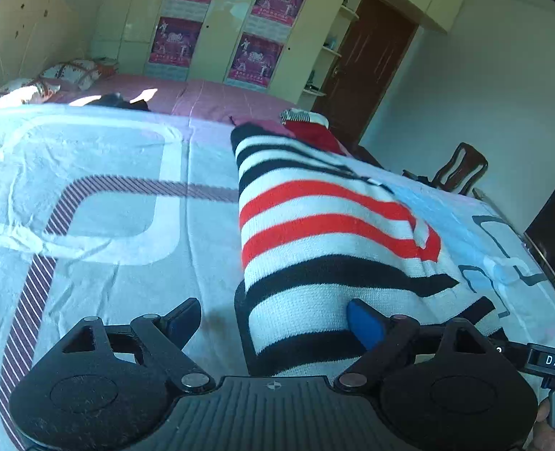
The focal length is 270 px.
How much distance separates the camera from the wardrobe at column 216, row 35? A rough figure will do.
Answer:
~189cm
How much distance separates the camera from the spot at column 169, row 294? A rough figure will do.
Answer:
~17cm
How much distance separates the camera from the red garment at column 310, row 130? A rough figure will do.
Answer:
~133cm
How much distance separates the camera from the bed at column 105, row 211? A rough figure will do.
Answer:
~20cm
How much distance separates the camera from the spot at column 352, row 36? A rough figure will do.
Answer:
~244cm
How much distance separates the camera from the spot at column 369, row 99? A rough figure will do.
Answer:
~305cm
